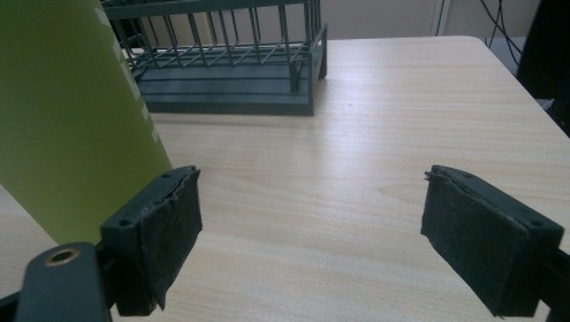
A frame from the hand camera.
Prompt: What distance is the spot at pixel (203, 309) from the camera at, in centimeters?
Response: 13.5 centimeters.

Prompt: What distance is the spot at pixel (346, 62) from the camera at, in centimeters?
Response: 38.2 centimeters.

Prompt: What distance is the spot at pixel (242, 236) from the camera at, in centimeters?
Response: 16.7 centimeters.

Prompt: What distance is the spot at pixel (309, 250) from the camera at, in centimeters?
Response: 15.6 centimeters.

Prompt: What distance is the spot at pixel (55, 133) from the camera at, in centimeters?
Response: 11.6 centimeters.

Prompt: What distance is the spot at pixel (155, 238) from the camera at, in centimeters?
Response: 6.8 centimeters.

